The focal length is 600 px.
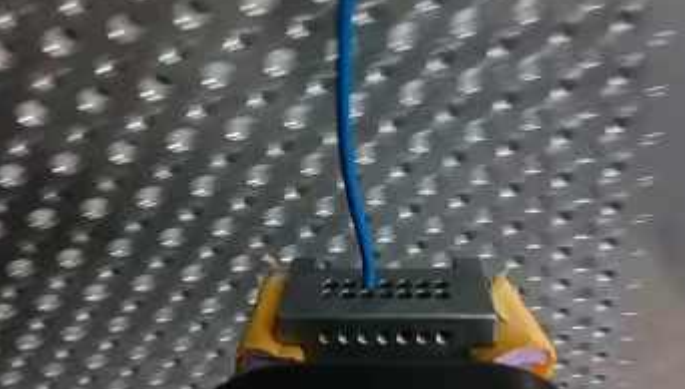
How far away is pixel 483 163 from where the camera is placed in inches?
8.69

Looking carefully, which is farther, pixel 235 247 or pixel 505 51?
pixel 235 247

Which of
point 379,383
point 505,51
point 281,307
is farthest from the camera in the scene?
point 505,51

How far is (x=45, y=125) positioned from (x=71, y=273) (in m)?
0.066

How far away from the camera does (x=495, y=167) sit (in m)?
0.222

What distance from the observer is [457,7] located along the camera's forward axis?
0.185m

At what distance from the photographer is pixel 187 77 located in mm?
193

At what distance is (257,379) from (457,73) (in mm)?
142

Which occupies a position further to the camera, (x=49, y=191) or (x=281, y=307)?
(x=49, y=191)

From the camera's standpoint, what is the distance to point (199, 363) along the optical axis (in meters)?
0.278

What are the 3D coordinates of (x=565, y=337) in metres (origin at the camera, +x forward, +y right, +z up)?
(0.289, 0.109, -0.070)

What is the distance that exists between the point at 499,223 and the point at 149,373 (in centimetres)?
17.2

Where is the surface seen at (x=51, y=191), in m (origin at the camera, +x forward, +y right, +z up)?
(0.215, -0.101, 0.001)

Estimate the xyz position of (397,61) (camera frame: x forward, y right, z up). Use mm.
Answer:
(194, 18, 43)

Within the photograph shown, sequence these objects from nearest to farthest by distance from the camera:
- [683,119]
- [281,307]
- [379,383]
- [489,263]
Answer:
[379,383]
[281,307]
[683,119]
[489,263]

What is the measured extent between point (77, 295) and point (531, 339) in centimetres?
19.5

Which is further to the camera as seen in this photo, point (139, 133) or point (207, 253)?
point (207, 253)

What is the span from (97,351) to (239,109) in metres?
0.138

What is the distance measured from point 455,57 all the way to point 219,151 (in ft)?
0.281

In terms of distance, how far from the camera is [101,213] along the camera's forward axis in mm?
223

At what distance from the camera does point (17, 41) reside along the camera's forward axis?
0.600 feet

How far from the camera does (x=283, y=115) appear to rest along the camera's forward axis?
20.3 centimetres

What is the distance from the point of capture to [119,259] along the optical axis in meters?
0.237
